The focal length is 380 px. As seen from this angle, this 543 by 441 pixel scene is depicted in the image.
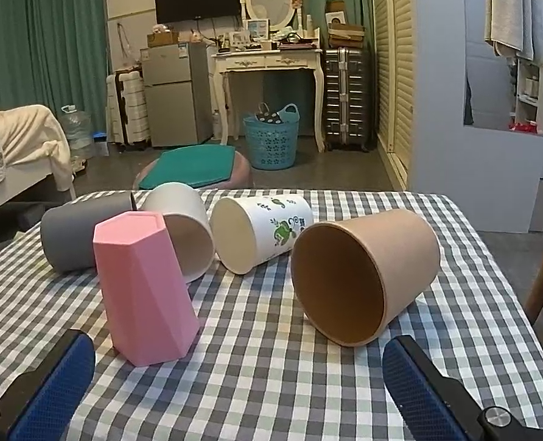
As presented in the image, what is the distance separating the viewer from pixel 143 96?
2666 millimetres

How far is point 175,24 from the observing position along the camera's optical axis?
2694 mm

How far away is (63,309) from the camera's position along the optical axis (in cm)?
29.4

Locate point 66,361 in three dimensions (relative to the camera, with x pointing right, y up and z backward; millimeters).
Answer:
(-55, -38, -86)

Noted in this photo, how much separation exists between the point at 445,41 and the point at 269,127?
113.8 centimetres

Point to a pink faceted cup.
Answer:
[143,287]

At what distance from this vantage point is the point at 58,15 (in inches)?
111.61

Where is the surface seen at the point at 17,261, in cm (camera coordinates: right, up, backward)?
(-30.5, -4.8, -37.7)

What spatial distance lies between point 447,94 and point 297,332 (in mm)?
1278

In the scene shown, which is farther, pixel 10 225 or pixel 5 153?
pixel 10 225

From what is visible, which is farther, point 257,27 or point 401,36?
point 257,27

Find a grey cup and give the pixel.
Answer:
(86, 229)

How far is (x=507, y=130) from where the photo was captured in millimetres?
1244

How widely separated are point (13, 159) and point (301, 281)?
5.111ft

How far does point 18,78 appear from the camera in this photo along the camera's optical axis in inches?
112.30

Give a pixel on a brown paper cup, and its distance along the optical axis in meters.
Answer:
(363,275), 0.309 meters

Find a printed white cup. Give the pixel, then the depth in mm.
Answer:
(263,229), 319 mm

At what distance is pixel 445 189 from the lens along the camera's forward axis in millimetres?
1392

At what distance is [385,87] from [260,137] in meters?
0.85

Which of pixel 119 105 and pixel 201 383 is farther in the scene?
pixel 119 105

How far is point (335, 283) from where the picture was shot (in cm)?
29.6
